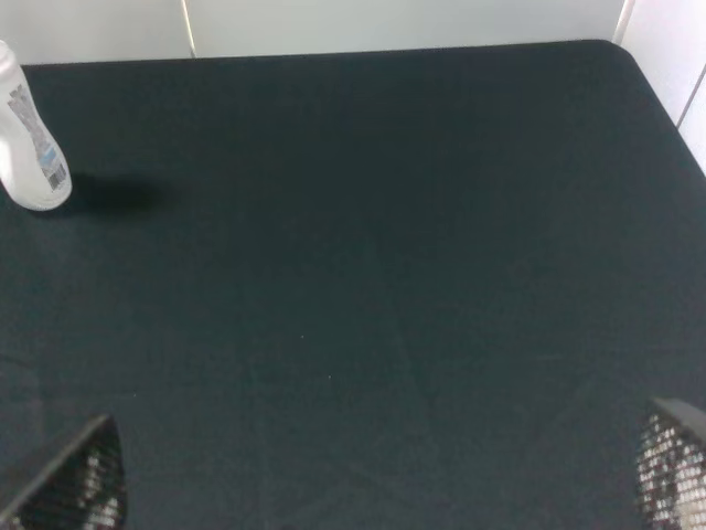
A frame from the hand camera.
The estimated depth of point x=361, y=176 from the camera is five hundred thirty-five millimetres.
The picture puts point x=115, y=266 at a depth of four hundred seventy millimetres.
The distance between the lens and point x=458, y=347 is four hundred thirty-two millimetres.
The 3D distance between point x=317, y=244 and point x=458, y=347 comes to one hundred twenty-nine millimetres.
The distance between the lens and point x=317, y=244 is four hundred eighty-six millimetres.
The picture puts point x=407, y=383 at a depth of four hundred fourteen millimetres.
Measured point to point, point x=115, y=266 and point x=163, y=415 are one hundred twenty-six millimetres apart.
